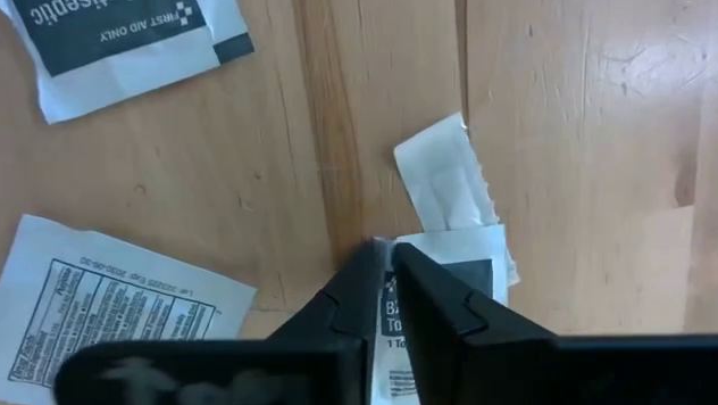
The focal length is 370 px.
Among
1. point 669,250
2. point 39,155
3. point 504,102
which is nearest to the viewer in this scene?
point 39,155

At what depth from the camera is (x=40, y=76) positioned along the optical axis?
0.219 feet

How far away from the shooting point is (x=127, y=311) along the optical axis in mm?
78

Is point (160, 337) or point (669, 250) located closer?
point (160, 337)

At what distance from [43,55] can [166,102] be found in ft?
0.070

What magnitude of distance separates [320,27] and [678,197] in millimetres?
120

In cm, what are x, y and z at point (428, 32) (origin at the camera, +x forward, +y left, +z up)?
(8.3, -1.6, 3.8)

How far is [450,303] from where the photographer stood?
0.071m

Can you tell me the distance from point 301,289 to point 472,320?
0.133 feet

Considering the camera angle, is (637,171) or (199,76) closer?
(199,76)

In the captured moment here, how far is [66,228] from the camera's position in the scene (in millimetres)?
71

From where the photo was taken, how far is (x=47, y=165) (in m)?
0.069

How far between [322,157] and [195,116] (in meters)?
0.027

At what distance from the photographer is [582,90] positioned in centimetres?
9.6

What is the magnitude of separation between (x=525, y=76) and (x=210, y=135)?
7.5cm

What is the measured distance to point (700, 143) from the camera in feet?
0.366

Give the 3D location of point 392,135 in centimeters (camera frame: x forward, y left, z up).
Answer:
(8.6, -0.8, 1.5)

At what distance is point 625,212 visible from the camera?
111 mm

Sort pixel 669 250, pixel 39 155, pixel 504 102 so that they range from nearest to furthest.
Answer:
pixel 39 155 < pixel 504 102 < pixel 669 250

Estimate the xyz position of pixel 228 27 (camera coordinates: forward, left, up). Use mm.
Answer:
(73, 26, 35)

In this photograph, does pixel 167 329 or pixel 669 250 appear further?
pixel 669 250

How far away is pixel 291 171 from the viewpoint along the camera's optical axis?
0.081m

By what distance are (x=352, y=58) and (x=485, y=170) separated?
0.044 metres
